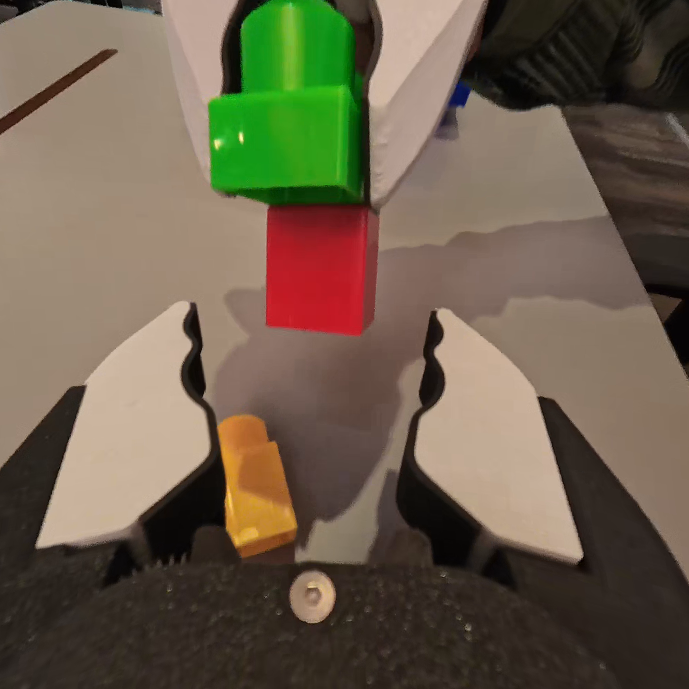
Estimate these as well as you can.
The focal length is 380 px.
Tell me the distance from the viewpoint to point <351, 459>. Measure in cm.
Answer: 20.6 centimetres.
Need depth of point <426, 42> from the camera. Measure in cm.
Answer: 8.0 centimetres.
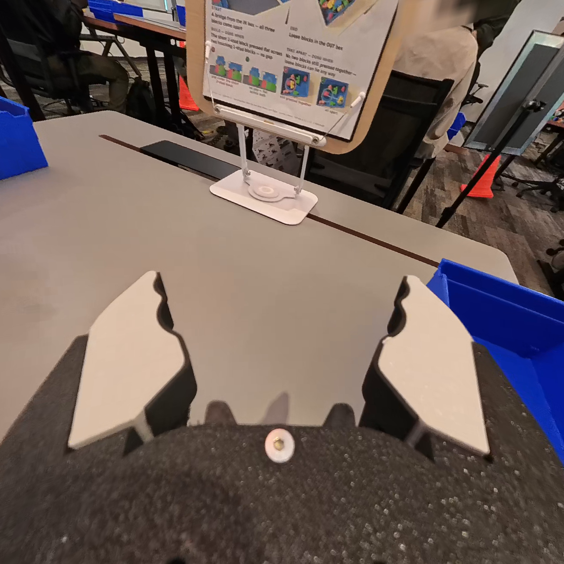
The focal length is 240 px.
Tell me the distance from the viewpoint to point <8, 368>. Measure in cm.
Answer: 24.1 centimetres.
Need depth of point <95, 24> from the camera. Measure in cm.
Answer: 168.4 centimetres.
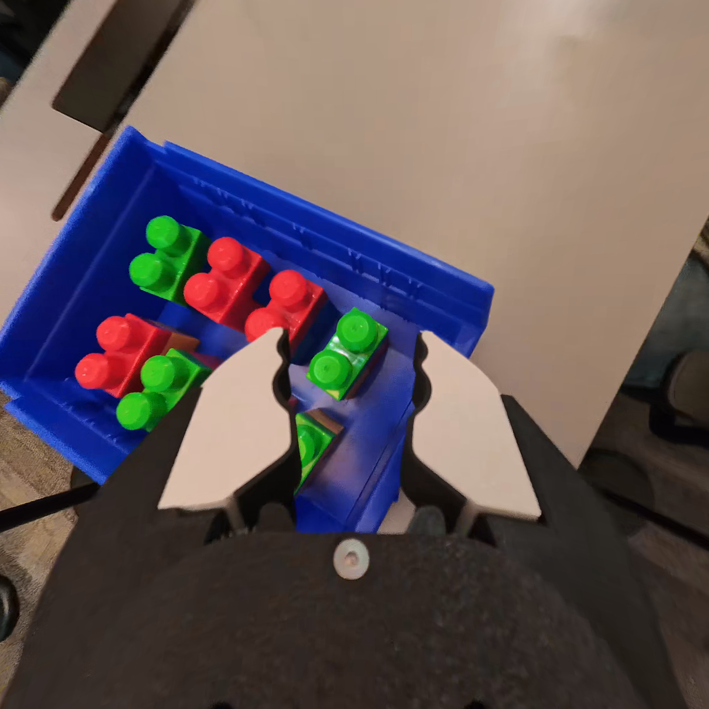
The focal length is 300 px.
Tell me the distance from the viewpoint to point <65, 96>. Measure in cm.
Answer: 36.7 centimetres.
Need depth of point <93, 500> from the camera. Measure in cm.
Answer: 6.0 centimetres.
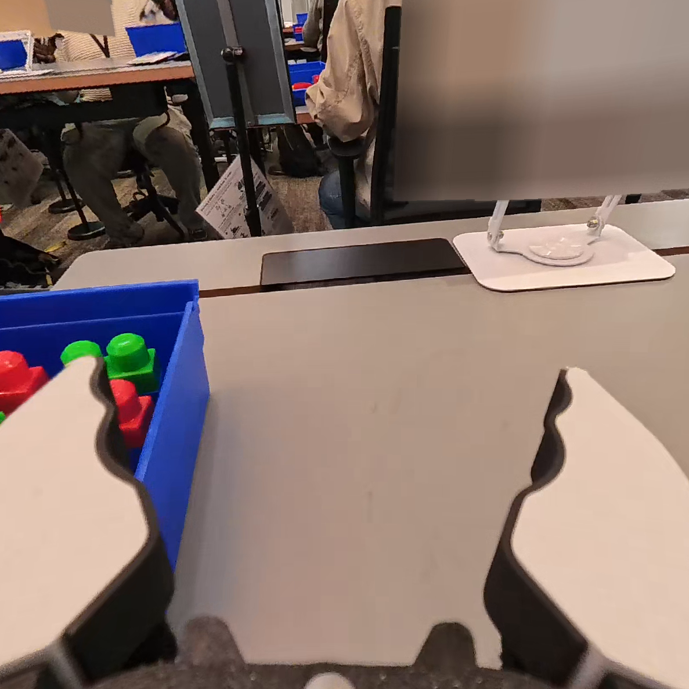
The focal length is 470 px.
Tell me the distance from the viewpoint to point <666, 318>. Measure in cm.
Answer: 47.7 centimetres.
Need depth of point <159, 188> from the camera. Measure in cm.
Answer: 336.0 centimetres.
